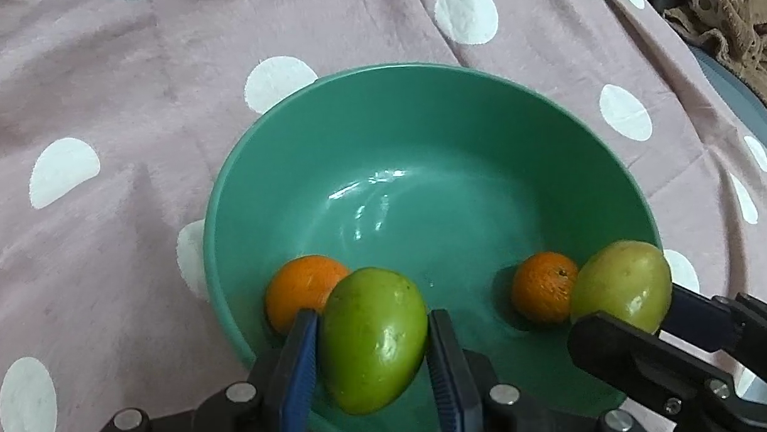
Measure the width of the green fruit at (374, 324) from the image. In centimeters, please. 3.0
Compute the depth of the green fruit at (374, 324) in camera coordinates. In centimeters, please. 10.3
